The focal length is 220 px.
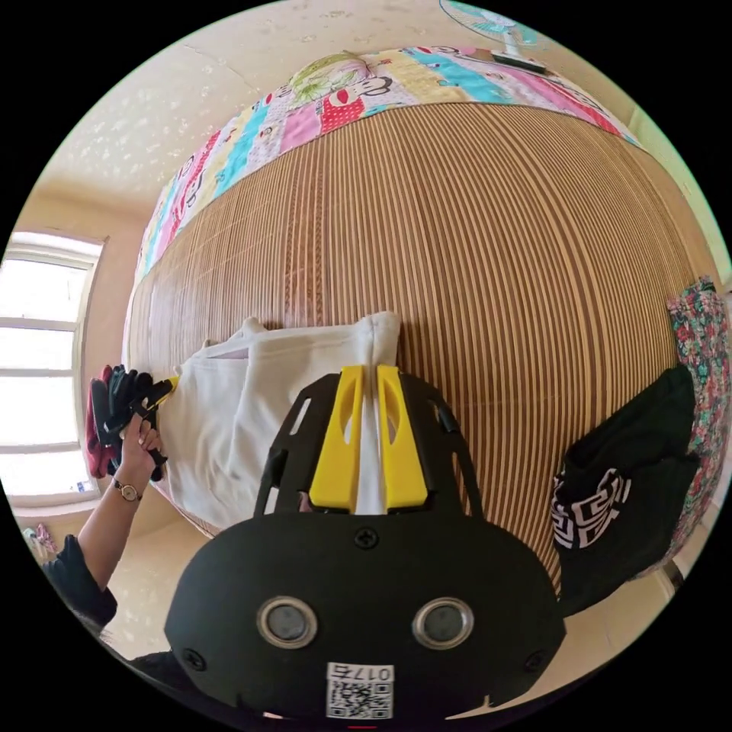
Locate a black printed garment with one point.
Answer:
(618, 496)

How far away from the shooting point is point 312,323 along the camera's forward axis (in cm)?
20.1

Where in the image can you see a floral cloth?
[701, 335]

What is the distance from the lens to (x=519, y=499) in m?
0.13

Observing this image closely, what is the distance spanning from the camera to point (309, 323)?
20.2 cm

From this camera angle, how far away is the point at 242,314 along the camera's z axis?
239mm

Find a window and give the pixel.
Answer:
(39, 366)
